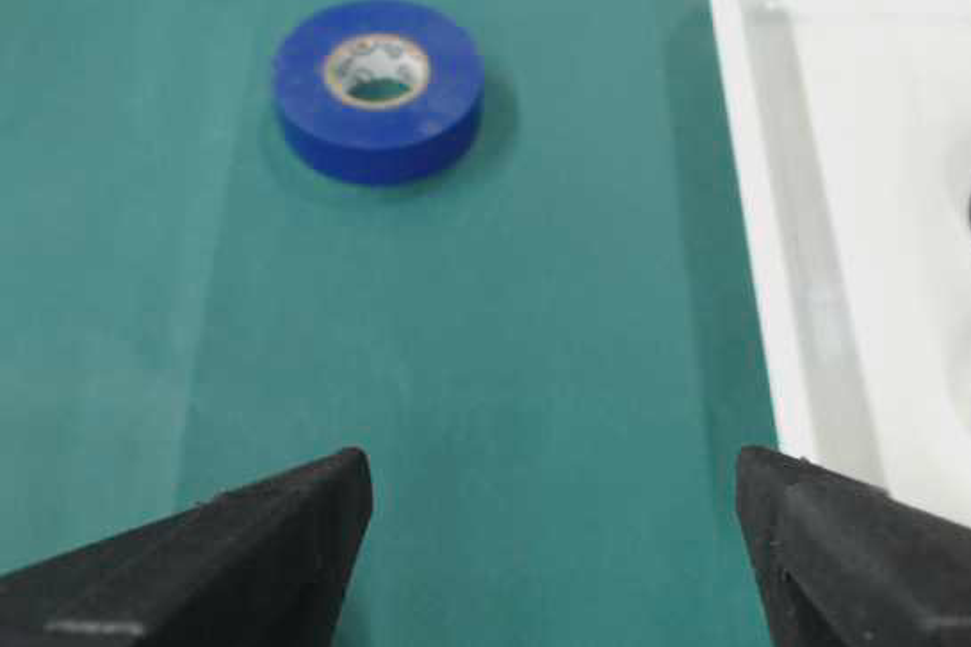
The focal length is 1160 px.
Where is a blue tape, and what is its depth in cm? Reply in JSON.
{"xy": [353, 136], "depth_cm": 38.9}
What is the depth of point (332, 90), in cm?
40.0
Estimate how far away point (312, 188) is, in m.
0.401
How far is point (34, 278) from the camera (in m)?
0.374
